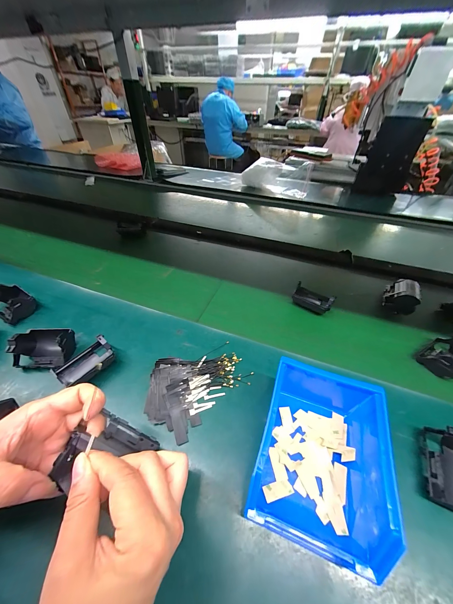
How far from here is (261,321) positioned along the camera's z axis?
40.3 cm

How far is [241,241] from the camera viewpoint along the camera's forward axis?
1.975ft

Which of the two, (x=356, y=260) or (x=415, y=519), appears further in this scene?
(x=356, y=260)

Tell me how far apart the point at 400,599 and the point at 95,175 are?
1386 millimetres

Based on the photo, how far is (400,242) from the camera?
72.4 cm

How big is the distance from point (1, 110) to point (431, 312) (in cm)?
270.6

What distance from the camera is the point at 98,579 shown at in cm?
11.0

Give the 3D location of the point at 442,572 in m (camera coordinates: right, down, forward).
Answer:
(0.187, 0.235, 0.187)

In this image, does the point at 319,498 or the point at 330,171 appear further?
the point at 330,171

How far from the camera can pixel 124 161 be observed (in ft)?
3.584

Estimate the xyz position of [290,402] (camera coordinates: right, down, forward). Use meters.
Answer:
(0.082, 0.128, 0.276)

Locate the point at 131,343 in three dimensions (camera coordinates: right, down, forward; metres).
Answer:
(-0.151, 0.066, 0.347)

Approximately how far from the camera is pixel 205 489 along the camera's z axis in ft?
0.745

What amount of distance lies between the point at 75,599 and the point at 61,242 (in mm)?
666

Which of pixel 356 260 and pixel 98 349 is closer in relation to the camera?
pixel 98 349

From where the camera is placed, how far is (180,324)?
36.9 cm

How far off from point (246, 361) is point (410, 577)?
0.237 meters

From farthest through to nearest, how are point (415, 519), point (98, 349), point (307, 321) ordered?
point (307, 321) > point (98, 349) > point (415, 519)

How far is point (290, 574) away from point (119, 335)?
33.7 centimetres

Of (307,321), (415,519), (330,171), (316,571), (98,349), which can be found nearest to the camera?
(316,571)

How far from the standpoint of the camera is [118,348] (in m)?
0.339

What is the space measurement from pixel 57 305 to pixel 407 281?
670 mm

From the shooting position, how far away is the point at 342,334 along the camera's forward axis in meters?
0.383
